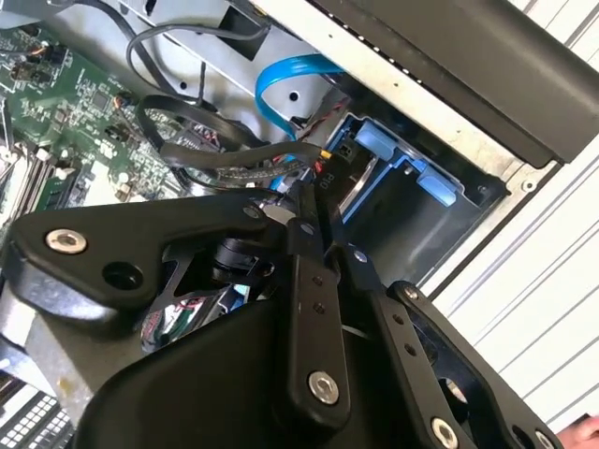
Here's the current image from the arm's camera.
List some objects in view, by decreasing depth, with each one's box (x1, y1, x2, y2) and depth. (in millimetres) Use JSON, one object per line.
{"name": "green circuit board", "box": [0, 29, 168, 195], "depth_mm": 300}
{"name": "black cable", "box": [75, 0, 177, 94], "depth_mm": 261}
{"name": "black cable", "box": [125, 23, 270, 102], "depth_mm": 207}
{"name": "blue flat cable", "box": [255, 54, 343, 140], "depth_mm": 138}

